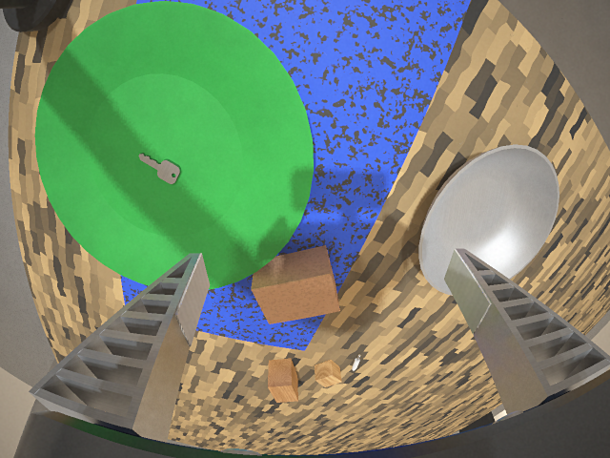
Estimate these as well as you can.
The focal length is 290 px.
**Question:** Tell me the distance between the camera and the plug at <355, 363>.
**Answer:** 39.3 cm

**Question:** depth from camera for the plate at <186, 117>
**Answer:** 20.4 cm

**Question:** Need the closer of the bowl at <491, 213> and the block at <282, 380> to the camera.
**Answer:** the bowl

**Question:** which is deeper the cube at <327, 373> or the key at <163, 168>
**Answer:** the cube

